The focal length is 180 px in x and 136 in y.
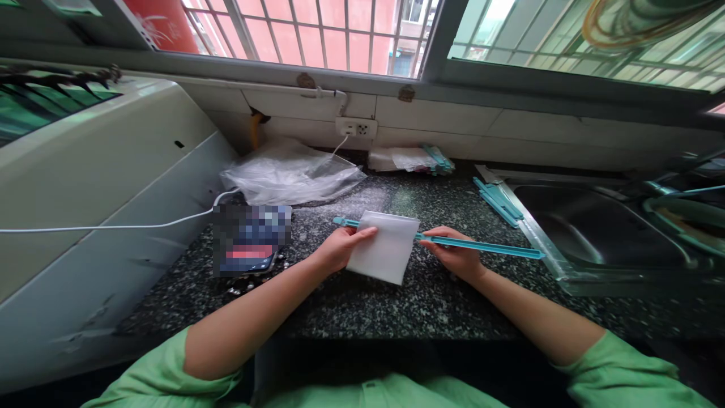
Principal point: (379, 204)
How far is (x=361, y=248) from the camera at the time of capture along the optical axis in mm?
285

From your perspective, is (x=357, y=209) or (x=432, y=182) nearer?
(x=357, y=209)

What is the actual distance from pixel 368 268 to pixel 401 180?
32.5 cm

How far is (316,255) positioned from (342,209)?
0.175 meters

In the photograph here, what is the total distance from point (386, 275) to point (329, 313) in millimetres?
108

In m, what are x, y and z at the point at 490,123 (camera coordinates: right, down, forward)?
(0.316, -0.306, 0.508)

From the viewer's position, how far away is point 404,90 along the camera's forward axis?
433 millimetres

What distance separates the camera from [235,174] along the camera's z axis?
0.412m

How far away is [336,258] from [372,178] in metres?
0.316

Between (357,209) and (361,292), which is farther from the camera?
(357,209)

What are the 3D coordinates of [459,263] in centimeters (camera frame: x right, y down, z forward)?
(11.9, 11.8, 26.5)

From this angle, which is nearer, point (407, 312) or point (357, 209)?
point (407, 312)

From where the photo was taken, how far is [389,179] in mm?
499

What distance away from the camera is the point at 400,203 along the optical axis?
436 millimetres

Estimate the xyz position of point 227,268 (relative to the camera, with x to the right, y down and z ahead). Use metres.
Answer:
(-0.245, 0.138, 0.289)

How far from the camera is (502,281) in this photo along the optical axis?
0.863 ft

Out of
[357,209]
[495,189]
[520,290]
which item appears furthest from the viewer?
[495,189]

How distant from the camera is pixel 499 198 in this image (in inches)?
18.72

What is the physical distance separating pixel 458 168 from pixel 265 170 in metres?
0.562

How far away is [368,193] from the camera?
0.450 m

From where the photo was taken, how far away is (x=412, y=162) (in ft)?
1.575

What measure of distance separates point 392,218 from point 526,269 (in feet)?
0.990

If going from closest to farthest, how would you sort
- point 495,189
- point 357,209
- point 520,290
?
point 520,290, point 357,209, point 495,189
